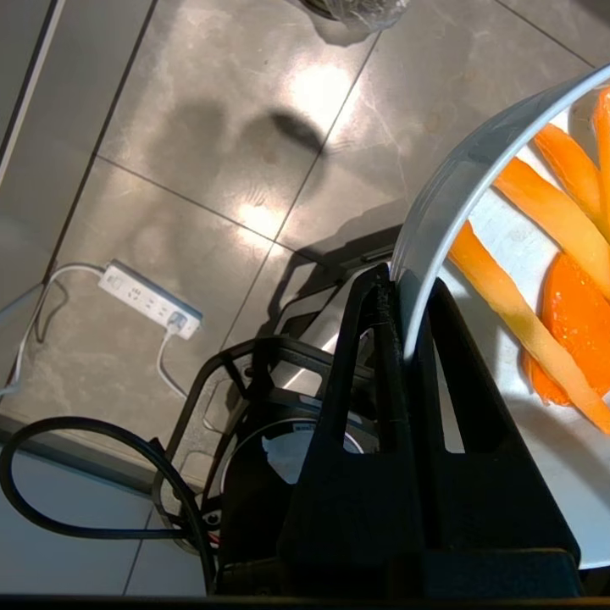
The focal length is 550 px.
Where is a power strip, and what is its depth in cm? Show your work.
Position in the image: (122, 282)
Endpoints: (105, 271), (197, 329)
Apparent size = √((197 − 105)² + (329 − 271)²) = 109 px
Physical size ≈ 21.3 cm
Distance = focal length × physical size ÷ apparent size = 550 × 21.3 ÷ 109 = 107.5 cm
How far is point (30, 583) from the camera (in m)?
0.895
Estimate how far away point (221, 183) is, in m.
1.081
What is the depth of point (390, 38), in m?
1.022
